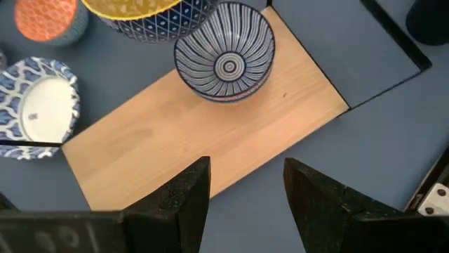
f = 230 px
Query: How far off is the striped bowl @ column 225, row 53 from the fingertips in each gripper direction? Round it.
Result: 1 inch to the left, 2 inches up, 9 inches forward
